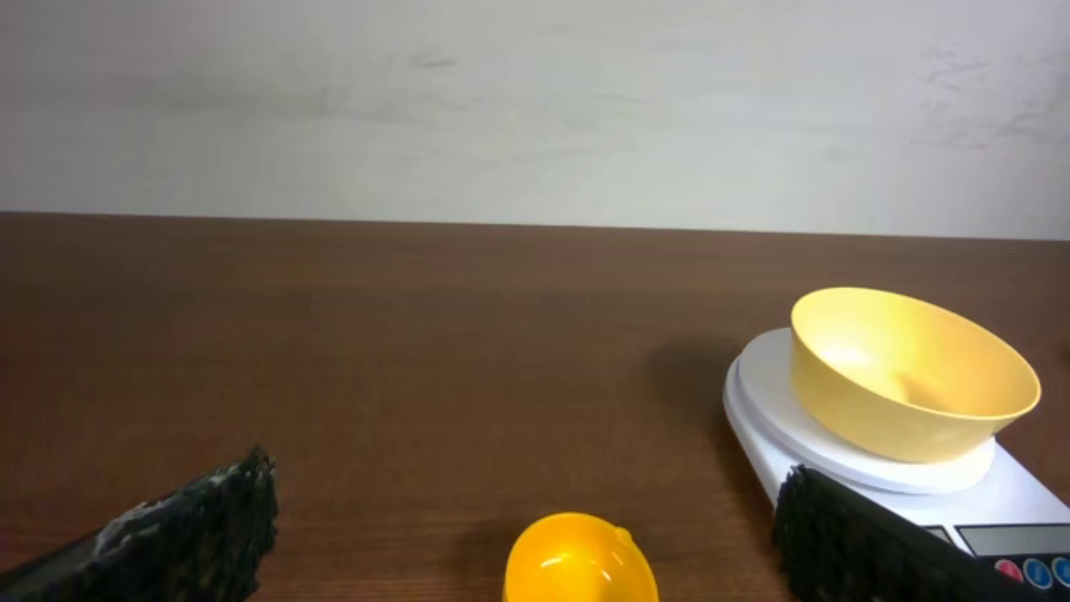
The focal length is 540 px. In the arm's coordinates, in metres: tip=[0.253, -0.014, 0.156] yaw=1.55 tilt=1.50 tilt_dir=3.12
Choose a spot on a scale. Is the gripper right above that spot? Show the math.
Scale: at (972, 499)
Where the gripper would land: below the image
Offset right in the image ≈ 0.238 m
Offset up in the image ≈ 0.130 m
Image right, in the arm's axes = (cos(yaw), sin(yaw)) = (cos(1.55), sin(1.55)) = (0.021, 1.000)
Image up, in the arm's axes = (-sin(yaw), cos(yaw)) = (-1.000, 0.021)
Move = offset right × image right + offset up × image up = 0.238 × (0.021, 1.000) + 0.130 × (-1.000, 0.021) = (-0.125, 0.241) m
Goal = tip + move = (0.253, -0.014) + (-0.125, 0.241) = (0.128, 0.227) m
Length of the move = √((-0.125)² + 0.241²) = 0.271 m
Lined up (within 0.02 m)? 0.271 ≥ 0.02, so no
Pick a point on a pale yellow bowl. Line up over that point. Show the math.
Pale yellow bowl: at (912, 382)
Where the gripper would land: below the image
Offset right in the image ≈ 0.241 m
Offset up in the image ≈ 0.202 m
Image right, in the arm's axes = (cos(yaw), sin(yaw)) = (cos(1.55), sin(1.55)) = (0.021, 1.000)
Image up, in the arm's axes = (-sin(yaw), cos(yaw)) = (-1.000, 0.021)
Move = offset right × image right + offset up × image up = 0.241 × (0.021, 1.000) + 0.202 × (-1.000, 0.021) = (-0.197, 0.245) m
Goal = tip + move = (0.253, -0.014) + (-0.197, 0.245) = (0.056, 0.231) m
Length of the move = √((-0.197)² + 0.245²) = 0.314 m
Lined up to begin with (within 0.02 m)? 0.314 ≥ 0.02, so no
